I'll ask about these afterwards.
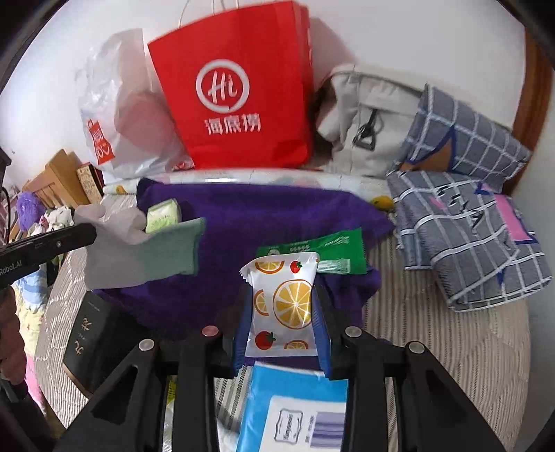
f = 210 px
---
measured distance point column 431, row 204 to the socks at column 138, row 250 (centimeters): 29.4
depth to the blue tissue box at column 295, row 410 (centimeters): 10.9
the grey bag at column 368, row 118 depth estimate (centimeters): 24.6
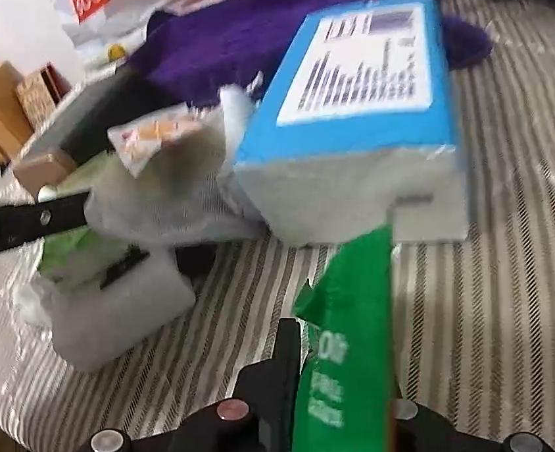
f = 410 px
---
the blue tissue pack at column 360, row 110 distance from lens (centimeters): 15.1
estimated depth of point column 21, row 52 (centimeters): 82.5
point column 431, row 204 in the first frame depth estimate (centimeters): 20.0
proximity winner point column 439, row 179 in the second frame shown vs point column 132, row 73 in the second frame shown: point column 439, row 179 in the second frame shown
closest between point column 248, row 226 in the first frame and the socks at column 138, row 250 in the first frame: socks at column 138, row 250 in the first frame
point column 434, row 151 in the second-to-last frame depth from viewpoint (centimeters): 20.7
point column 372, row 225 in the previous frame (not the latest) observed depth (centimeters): 23.4
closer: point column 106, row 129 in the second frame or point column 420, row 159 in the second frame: point column 420, row 159 in the second frame
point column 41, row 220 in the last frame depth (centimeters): 15.6
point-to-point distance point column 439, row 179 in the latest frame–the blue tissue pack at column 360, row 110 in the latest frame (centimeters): 4.1
